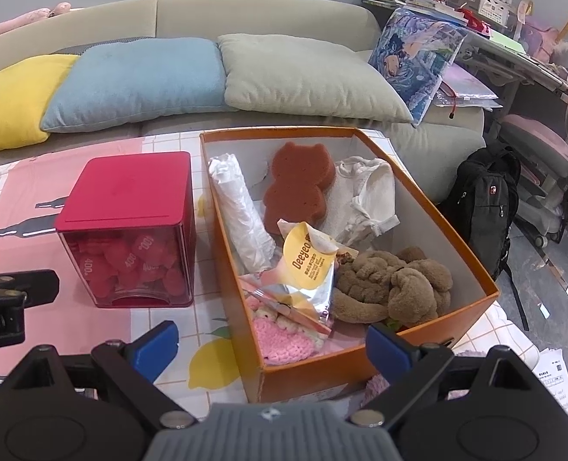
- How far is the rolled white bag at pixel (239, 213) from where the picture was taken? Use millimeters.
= 285
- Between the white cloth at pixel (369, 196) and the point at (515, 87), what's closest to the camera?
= white cloth at pixel (369, 196)
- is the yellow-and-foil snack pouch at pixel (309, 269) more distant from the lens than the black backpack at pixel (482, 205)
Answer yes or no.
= no
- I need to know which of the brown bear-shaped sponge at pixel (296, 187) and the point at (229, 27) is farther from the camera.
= point at (229, 27)
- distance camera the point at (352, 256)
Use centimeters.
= 32.7
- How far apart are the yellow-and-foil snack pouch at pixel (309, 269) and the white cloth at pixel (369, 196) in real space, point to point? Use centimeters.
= 12.6
